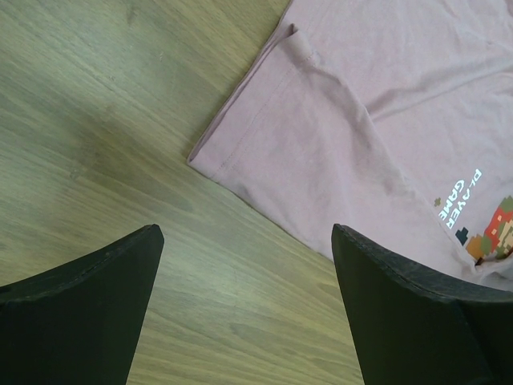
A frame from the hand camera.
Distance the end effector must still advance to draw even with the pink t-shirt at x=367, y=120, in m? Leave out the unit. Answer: 0.147
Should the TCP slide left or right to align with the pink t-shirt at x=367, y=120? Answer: right
